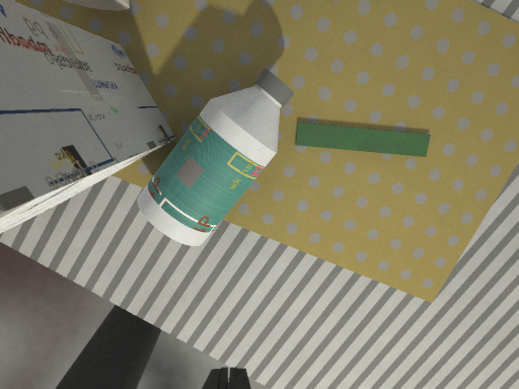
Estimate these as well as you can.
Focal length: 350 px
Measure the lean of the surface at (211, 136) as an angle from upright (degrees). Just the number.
64

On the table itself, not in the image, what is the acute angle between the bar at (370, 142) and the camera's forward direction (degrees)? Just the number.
85

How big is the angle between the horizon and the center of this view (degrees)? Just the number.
75

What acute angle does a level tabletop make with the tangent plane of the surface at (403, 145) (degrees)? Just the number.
0

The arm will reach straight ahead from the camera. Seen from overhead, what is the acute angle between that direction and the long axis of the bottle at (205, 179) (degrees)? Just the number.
39

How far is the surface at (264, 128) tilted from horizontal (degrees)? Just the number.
44

